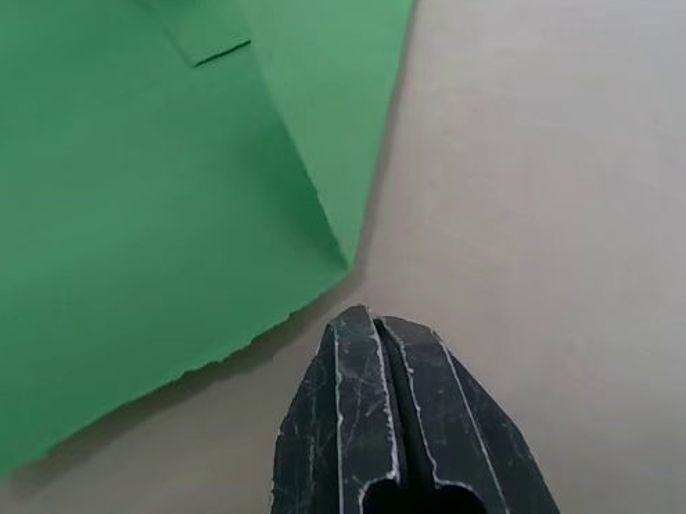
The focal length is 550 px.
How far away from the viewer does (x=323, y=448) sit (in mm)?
61

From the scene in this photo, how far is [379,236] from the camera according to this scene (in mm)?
123

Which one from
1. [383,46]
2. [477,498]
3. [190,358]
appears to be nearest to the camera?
[477,498]

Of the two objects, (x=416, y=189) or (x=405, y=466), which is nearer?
(x=405, y=466)

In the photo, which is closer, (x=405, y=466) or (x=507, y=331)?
(x=405, y=466)

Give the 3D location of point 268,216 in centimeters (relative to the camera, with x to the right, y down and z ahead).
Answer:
(-1.6, -0.9, 11.9)

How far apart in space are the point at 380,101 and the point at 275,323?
7.0 centimetres

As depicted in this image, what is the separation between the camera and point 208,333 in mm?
105

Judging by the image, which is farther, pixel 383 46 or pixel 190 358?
pixel 383 46

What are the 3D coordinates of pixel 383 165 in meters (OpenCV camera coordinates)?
(0.010, -0.023, 0.134)

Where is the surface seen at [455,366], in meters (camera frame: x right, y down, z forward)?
(0.015, 0.015, 0.073)

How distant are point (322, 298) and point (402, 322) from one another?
0.03m

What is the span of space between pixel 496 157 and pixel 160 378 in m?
0.10

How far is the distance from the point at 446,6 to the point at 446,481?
0.503 ft

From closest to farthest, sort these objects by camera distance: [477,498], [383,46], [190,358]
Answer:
[477,498] → [190,358] → [383,46]

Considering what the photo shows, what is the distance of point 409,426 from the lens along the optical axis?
2.50 inches

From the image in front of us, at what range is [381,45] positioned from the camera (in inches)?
6.21

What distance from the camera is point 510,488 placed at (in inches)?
2.29

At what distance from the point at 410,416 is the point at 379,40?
0.12 m

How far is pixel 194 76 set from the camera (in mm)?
163

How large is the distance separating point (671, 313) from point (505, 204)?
0.04 metres

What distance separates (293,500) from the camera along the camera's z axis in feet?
0.19

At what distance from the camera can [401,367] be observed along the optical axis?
0.236 feet
